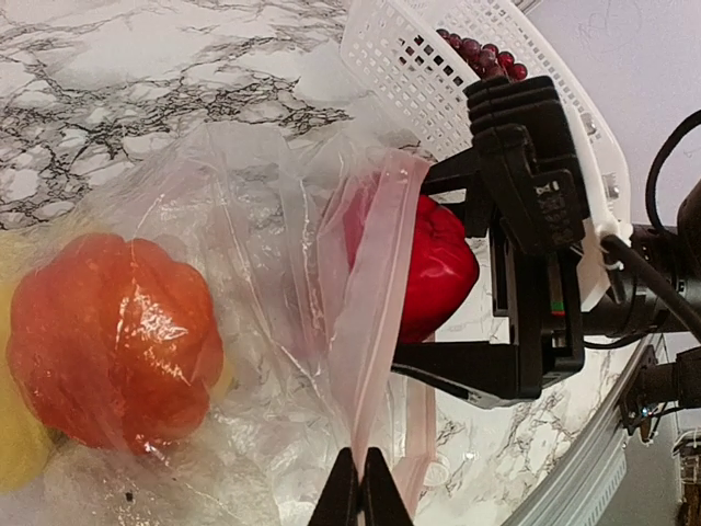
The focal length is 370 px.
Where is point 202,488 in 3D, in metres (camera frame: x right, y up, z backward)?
(-0.084, -0.118, -0.165)

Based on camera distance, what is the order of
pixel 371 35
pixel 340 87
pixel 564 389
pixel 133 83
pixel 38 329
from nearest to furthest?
pixel 38 329, pixel 133 83, pixel 371 35, pixel 340 87, pixel 564 389

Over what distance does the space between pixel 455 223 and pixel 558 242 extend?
0.210 feet

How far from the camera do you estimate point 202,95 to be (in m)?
0.233

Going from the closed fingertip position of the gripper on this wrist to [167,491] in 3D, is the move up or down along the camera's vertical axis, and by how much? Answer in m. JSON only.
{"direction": "down", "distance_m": 0.064}

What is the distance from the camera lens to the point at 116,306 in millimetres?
97

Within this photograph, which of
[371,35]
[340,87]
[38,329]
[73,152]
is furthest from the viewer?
[340,87]

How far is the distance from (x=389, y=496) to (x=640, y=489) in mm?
637

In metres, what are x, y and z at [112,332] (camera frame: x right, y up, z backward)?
(-0.075, -0.019, -0.095)

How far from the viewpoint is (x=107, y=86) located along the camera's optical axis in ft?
0.648

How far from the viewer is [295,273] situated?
9.18 inches

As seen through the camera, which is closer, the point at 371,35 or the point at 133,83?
the point at 133,83

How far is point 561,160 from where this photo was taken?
0.256 ft

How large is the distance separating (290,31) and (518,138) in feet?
1.014

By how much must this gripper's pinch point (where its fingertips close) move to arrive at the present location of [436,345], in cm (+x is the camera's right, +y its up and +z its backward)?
(3.1, 2.3, -5.2)

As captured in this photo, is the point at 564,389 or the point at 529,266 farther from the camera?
the point at 564,389

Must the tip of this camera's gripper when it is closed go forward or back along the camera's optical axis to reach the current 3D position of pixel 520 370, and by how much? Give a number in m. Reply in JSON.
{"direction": "forward", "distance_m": 0.029}

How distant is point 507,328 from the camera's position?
0.318 metres

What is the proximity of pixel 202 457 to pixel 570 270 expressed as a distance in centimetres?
20.0

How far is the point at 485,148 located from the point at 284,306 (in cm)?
17.0

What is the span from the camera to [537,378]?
0.391 ft

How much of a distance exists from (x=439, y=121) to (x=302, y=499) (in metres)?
0.293

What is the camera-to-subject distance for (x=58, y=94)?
17.7cm

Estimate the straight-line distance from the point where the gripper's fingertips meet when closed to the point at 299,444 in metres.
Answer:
0.124

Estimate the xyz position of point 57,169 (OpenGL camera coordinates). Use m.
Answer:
(-0.185, 0.062, -0.170)

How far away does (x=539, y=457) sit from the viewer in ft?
0.982

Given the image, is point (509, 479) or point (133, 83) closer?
point (133, 83)
